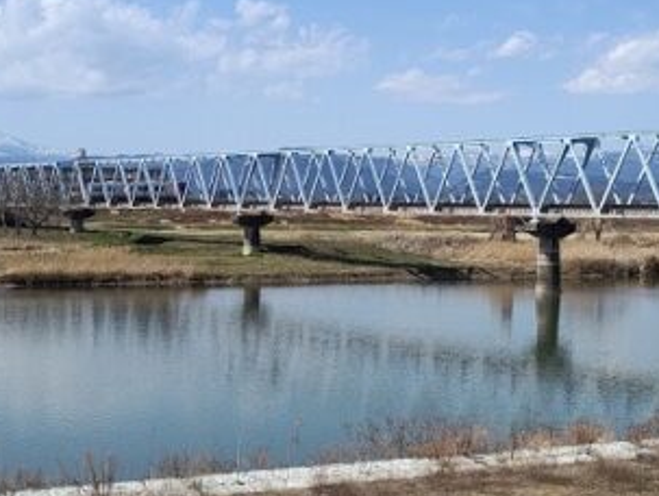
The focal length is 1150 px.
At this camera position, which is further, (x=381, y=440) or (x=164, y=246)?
(x=164, y=246)

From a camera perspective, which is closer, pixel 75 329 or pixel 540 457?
pixel 540 457

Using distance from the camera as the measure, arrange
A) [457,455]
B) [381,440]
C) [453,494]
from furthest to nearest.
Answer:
[381,440] → [457,455] → [453,494]

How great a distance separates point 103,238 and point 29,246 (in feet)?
29.6

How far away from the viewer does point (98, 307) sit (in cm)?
4584

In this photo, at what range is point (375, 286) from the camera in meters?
62.7

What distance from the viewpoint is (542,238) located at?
6323 centimetres

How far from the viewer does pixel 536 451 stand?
614 inches

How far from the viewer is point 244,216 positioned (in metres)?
73.2

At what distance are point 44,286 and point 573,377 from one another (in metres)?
29.1

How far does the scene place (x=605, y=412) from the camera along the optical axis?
24.8 m

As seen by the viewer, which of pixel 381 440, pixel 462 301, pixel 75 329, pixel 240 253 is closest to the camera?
pixel 381 440

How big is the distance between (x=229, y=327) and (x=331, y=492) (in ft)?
95.3

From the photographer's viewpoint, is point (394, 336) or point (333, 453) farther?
point (394, 336)

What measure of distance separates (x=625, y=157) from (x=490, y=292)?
9.63 meters

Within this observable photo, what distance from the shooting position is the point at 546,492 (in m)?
13.0

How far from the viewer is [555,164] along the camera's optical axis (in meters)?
62.3

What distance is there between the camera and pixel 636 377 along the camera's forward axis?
3141 cm

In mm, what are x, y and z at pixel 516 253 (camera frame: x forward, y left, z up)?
(72800, -11825, -360)

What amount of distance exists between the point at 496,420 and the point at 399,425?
11.7 ft

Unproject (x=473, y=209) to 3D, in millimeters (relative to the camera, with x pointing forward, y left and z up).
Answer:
(68267, -8497, 2237)

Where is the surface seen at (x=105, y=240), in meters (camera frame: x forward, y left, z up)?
(72.81, 14.17, 0.47)

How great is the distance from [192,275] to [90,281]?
5.67m
